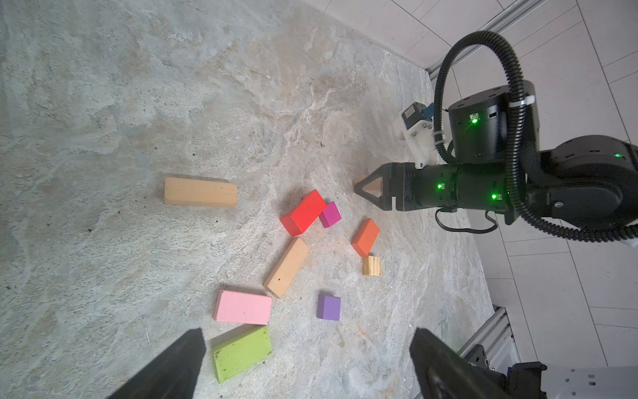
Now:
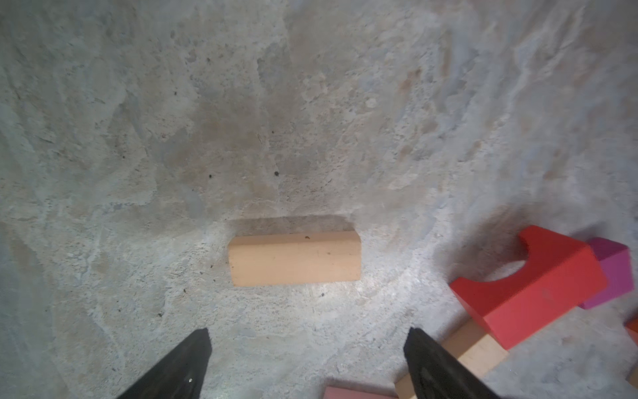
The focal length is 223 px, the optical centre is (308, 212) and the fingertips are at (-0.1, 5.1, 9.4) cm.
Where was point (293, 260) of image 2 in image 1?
[203, 188]
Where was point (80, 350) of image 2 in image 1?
out of view
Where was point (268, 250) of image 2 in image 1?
[189, 181]
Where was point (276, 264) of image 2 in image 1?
[193, 189]
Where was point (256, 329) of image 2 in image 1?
[170, 243]
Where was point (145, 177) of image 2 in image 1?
[111, 140]
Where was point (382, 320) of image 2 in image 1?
[251, 239]
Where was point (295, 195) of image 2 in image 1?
[203, 166]
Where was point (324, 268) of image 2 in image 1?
[219, 195]
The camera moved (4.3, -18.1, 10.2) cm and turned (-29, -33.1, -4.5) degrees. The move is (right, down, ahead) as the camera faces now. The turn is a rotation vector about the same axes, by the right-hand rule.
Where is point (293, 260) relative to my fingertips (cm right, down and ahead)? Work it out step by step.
In image 1: (203, 188)
Lens distortion: small
Without the rotation = (203, 188) rotated by (29, 33.1, 4.5) degrees = (342, 57)
Parallax in y = 57 - 260 = -203 px
Pixels from centre = 57 - 212 = -155 px
Depth = (focal length * move down - pixels from centre * move ahead) / parallax = (223 * (-18.1) - (-155) * 10.2) / (-203) = (-4036.3 - (-1581)) / (-203) = -2455.3 / (-203) = 12.1 cm
Right of the camera: about -0.8 cm
Down from the camera: about 2.4 cm
Offset = (right, down, depth) - fingertips = (-0.8, 2.4, 12.1) - (-0.1, 5.1, 9.4) = (-0.7, -2.7, 2.7) cm
If I closed now, would that point be between the fingertips? no
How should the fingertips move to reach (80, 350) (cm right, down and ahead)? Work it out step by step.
In image 1: out of view, so can't triangulate
Estimated depth: about 15.6 cm
Right of the camera: about -16.0 cm
Down from the camera: about 9.0 cm
Offset = (right, down, depth) - fingertips = (-16.0, 9.0, 15.6) - (-0.1, 5.1, 9.4) = (-15.9, 3.9, 6.2) cm
If I closed now, would that point be between the fingertips? no
